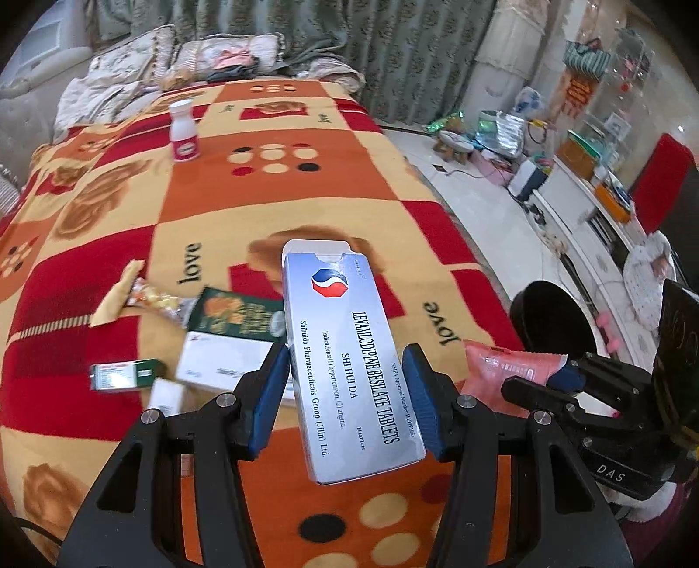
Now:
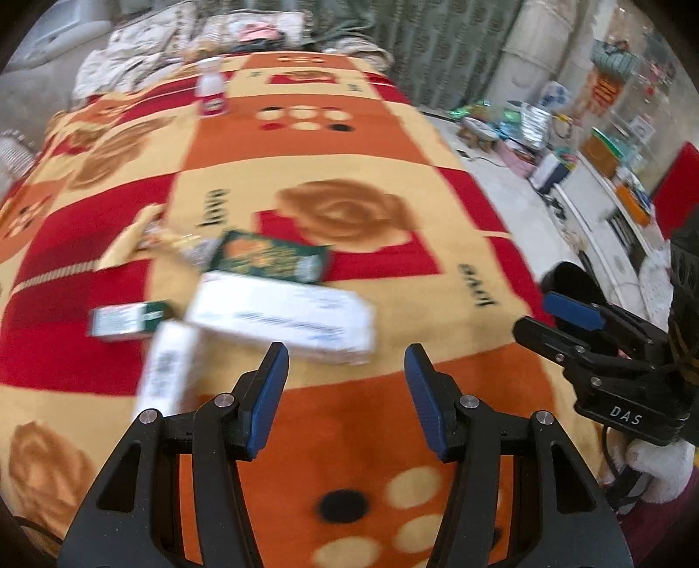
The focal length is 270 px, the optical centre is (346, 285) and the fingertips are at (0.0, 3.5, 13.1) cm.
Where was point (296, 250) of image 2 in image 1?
[267, 305]
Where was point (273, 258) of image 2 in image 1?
[248, 314]
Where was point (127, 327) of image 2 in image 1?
[123, 382]
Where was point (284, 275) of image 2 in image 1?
[258, 331]
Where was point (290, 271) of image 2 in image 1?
[263, 327]
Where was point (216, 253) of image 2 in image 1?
[195, 311]
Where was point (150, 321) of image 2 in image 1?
[142, 378]
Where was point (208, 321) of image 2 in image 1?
[194, 377]
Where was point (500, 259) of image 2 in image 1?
[467, 293]
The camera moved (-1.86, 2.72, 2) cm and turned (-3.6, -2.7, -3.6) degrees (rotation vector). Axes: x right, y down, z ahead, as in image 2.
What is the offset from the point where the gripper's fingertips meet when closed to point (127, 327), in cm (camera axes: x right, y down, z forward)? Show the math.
Same point in image 1: (123, 382)
Lens distortion: too large to triangulate
Depth: about 14.3 cm
Right of the camera: about -15.6 cm
Down from the camera: about 3.0 cm
Offset = (right, down, depth) - fingertips = (-15.6, 3.0, 14.3) - (0.0, 3.5, 13.1) = (-15.6, -0.5, 1.2) cm
Is that point where the fingertips would close? no
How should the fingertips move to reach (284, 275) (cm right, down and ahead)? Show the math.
Same point in image 1: (258, 331)
Lens distortion: small
Corrected for the turn = (258, 331) rotated by (3.6, 2.7, 3.6) degrees = (270, 308)
Disparity in y = 308 - 275 = 33 px
Pixels from centre = 308 - 285 = 23 px
Depth = (focal length * move down - pixels from centre * move ahead) / disparity = (270 * 2.72 - 23 * 2) / 33 = (734.4 - 46) / 33 = 688.4 / 33 = 20.9 cm
Right of the camera = (x - centre x) * depth / focal length = (284 - 346) * 20.9 / 270 = -4.8 cm
Down from the camera = (y - centre y) * depth / focal length = (275 - 285) * 20.9 / 270 = -0.8 cm
Offset = (right, down, depth) - fingertips = (-4.8, -0.8, 20.9) - (0.0, 3.5, 13.1) = (-4.8, -4.3, 7.8) cm
Is that point where the fingertips would close? no
